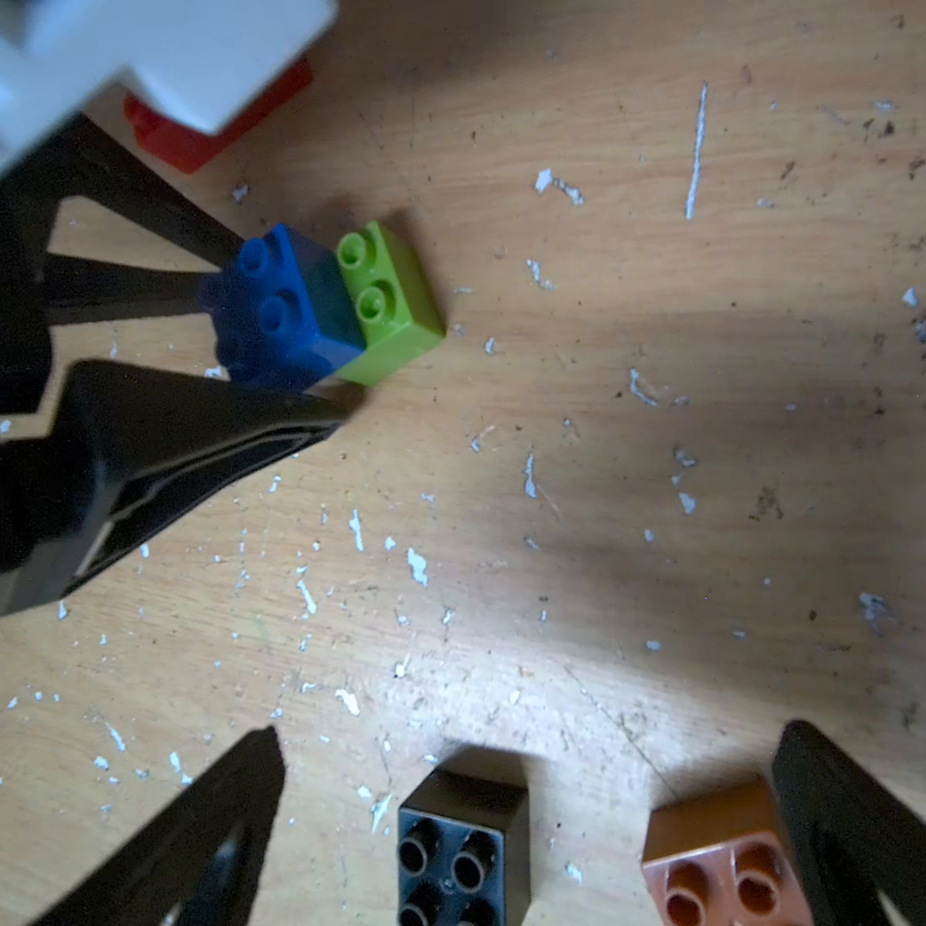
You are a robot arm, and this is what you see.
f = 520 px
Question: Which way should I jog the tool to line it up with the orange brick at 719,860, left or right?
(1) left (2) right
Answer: (2)

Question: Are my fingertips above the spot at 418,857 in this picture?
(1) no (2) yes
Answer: (2)

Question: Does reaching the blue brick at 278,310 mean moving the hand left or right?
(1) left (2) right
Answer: (1)

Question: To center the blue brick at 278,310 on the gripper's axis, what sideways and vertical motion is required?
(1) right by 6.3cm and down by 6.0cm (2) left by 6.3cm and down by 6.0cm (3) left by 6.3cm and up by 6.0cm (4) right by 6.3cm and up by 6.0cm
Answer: (3)

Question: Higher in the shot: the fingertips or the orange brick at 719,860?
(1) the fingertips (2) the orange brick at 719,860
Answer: (1)

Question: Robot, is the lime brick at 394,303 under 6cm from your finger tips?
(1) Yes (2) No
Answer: (2)

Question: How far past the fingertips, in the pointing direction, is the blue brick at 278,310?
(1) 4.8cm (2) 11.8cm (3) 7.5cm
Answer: (3)

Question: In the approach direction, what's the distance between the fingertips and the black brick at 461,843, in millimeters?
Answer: 16mm

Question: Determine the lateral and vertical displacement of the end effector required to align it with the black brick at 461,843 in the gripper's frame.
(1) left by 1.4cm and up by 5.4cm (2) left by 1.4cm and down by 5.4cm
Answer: (2)

